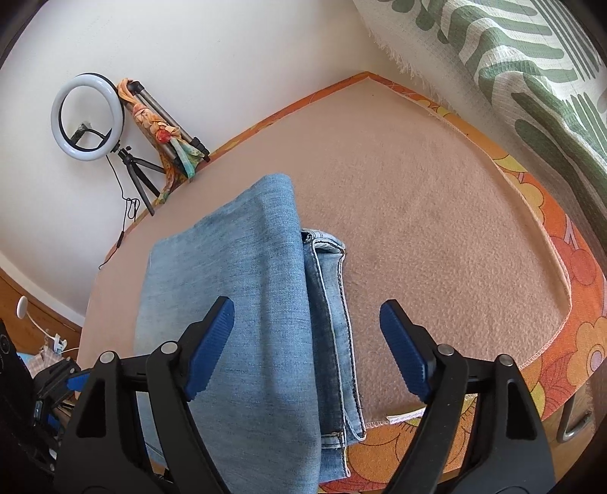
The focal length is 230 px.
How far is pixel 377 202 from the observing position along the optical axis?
8.27 inches

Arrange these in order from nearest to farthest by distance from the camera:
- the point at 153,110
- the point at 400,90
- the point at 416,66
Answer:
the point at 416,66
the point at 400,90
the point at 153,110

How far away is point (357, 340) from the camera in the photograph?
0.149 m

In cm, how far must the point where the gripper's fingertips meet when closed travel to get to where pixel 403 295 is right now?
7.2

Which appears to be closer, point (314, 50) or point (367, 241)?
point (367, 241)

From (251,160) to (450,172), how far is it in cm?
32.6

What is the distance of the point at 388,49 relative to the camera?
0.997 feet

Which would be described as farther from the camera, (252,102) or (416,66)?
(252,102)

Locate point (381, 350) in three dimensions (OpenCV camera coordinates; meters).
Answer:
(0.051, 0.072, 0.137)

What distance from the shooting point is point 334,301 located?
0.533ft

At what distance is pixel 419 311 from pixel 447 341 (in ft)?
0.098

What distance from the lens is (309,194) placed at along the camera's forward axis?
263mm

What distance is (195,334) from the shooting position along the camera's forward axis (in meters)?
0.079

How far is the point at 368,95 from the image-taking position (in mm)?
349

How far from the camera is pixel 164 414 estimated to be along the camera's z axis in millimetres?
41

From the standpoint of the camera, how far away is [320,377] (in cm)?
12.8

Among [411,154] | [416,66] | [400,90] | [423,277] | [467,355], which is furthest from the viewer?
[400,90]

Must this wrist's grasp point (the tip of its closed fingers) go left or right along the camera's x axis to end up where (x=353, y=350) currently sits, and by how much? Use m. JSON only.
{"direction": "right", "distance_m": 0.032}

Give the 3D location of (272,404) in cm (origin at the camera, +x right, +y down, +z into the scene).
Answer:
(-2.0, 10.0, 11.7)

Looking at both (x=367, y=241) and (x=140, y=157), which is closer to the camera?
(x=367, y=241)

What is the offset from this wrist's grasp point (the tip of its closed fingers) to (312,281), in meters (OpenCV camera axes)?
(0.004, -0.009, 0.031)

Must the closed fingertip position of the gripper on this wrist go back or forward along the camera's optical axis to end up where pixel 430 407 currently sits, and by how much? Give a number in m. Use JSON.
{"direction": "back", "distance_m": 0.084}

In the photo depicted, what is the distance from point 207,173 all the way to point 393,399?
519 mm

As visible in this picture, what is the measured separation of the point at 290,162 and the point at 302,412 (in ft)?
0.994

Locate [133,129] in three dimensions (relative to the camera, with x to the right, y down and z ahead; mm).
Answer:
(-454, -298, 446)

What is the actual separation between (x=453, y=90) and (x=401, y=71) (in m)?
0.119

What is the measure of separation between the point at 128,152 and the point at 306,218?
0.591 meters
